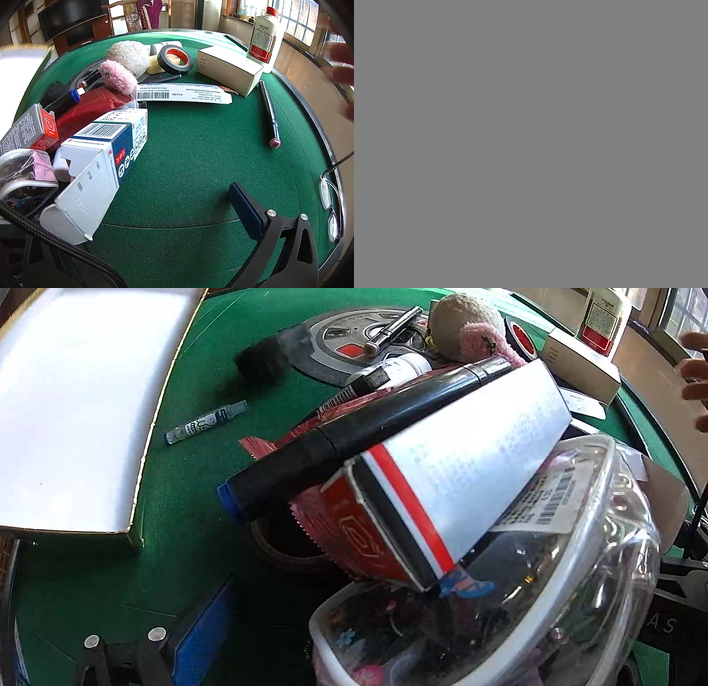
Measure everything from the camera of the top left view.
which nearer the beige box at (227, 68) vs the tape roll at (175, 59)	the beige box
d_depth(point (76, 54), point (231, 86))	0.190 m
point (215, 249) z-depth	0.084 m
